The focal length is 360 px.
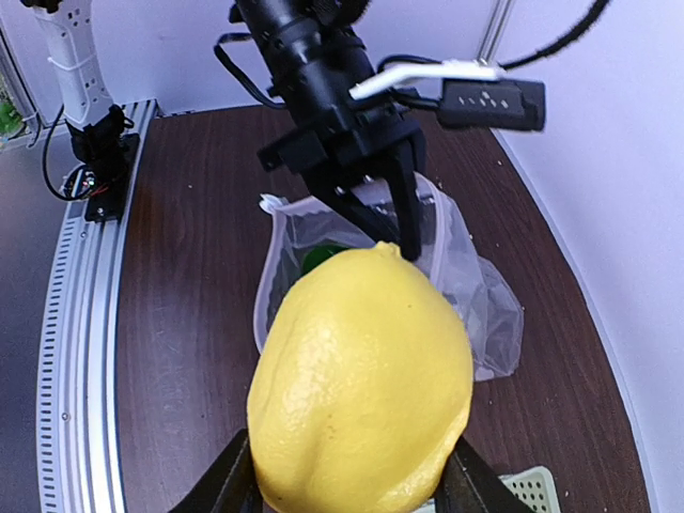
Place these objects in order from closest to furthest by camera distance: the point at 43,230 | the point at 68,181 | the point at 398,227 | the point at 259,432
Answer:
1. the point at 259,432
2. the point at 398,227
3. the point at 43,230
4. the point at 68,181

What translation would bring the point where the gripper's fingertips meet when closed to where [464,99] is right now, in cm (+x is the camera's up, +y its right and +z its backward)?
(12.6, 5.3, -6.0)

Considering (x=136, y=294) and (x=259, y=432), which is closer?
(x=259, y=432)

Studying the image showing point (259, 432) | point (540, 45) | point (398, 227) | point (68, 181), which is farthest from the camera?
point (540, 45)

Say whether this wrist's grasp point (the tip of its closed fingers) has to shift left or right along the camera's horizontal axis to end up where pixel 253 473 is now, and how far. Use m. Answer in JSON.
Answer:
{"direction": "left", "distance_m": 0.026}

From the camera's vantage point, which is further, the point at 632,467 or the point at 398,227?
the point at 632,467

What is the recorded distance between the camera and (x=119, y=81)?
1.925ft

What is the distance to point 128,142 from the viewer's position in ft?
1.85

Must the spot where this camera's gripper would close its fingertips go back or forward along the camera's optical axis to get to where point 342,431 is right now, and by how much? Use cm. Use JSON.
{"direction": "back", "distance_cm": 2.2}

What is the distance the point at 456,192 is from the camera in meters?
0.59

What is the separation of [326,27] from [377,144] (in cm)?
7.6

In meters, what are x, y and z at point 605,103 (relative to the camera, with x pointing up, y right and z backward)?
(0.243, 0.415, -0.446)

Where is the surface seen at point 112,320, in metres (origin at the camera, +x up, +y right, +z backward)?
(-0.087, -0.311, -0.406)

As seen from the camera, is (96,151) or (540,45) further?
(540,45)

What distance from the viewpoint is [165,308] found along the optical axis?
1.401ft

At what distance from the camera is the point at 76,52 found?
0.989 ft

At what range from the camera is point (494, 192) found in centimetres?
60.9

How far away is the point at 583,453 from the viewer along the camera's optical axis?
1.243ft

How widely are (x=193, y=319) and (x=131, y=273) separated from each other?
0.12 m

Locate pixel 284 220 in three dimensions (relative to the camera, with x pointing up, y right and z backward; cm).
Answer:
(2.4, -4.5, -25.7)

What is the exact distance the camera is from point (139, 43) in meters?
0.54

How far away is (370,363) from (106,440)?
0.43 meters

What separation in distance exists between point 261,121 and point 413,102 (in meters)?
0.52

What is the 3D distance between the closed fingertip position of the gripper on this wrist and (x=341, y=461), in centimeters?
2.4

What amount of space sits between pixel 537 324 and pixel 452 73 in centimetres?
44.5

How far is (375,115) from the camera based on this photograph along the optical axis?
0.17m

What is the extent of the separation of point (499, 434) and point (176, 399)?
0.40 metres
